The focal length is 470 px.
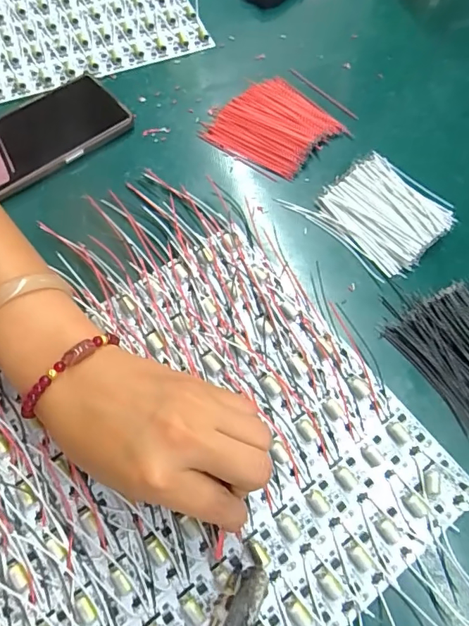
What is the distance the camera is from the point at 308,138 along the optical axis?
396 mm

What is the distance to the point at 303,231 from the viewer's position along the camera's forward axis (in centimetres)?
36.9

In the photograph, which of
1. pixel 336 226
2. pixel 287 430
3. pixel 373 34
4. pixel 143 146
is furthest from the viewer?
pixel 373 34

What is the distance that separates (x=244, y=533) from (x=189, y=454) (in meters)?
0.086

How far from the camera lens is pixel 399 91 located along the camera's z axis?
431 mm

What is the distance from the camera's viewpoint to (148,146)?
0.404m

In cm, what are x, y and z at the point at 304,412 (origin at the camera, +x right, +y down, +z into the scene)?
(4.5, 6.4, 30.6)

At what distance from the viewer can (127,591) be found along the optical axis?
261 millimetres

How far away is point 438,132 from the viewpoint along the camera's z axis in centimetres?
41.5

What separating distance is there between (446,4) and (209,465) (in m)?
0.525

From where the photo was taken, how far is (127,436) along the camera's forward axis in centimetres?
22.1

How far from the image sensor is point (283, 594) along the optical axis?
26.5cm

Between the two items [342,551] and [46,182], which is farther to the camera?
[46,182]

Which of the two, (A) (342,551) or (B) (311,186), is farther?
(B) (311,186)

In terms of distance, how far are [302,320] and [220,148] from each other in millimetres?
173

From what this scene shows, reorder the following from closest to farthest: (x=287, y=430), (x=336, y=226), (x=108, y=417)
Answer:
(x=108, y=417) < (x=287, y=430) < (x=336, y=226)

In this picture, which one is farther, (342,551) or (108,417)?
(342,551)

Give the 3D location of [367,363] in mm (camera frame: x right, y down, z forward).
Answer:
(90, 34, 323)

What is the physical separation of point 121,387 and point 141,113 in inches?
11.11

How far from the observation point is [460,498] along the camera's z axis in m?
0.288

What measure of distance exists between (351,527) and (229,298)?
0.536 ft

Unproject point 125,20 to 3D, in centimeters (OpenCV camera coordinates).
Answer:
(-11.0, -29.5, 46.3)

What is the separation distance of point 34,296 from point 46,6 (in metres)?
0.379
